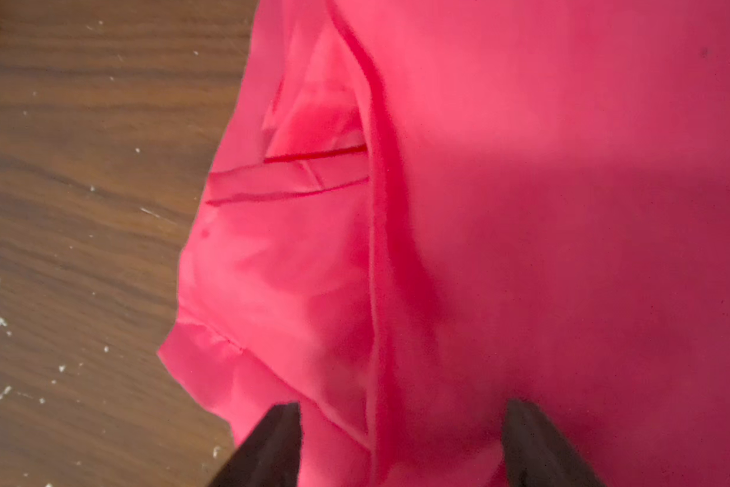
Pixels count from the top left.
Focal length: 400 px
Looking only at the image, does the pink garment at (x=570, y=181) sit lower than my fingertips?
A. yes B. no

B

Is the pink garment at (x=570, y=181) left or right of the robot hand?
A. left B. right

B

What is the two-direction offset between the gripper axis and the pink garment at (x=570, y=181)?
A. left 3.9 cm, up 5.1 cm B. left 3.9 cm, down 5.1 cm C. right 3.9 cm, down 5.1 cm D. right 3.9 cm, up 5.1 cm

D

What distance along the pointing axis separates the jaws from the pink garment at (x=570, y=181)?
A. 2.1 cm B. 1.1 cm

A

